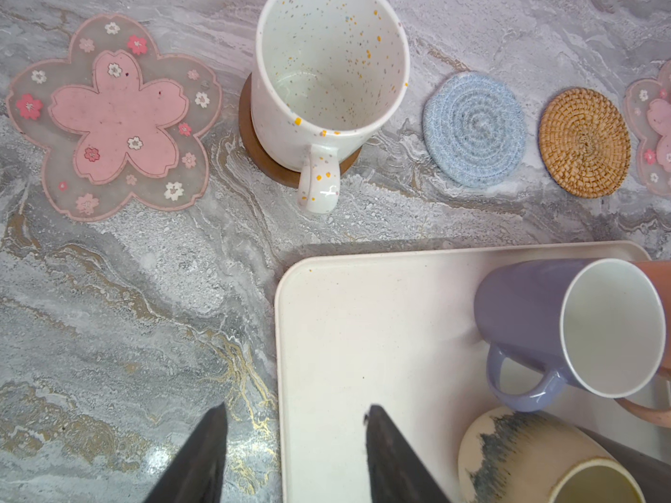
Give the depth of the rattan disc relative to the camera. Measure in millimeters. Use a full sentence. The rattan disc lies at roughly 327 mm from the camera.
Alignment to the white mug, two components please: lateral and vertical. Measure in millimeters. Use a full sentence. The horizontal and vertical correction to target the white mug is 31 mm to the right and 84 mm up.
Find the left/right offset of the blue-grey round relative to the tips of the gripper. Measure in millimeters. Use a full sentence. The lateral shift required before the jaws line up with the blue-grey round is 172 mm to the right.
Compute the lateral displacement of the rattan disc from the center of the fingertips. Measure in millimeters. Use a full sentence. The lateral move that lines the hand up with the rattan disc is 298 mm to the right.
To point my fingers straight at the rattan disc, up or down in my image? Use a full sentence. To line up on the rattan disc, the camera view shows the gripper should go up.
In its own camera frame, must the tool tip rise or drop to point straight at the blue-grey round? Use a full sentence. Seen from the hand camera, aiming at the blue-grey round calls for a shift up.
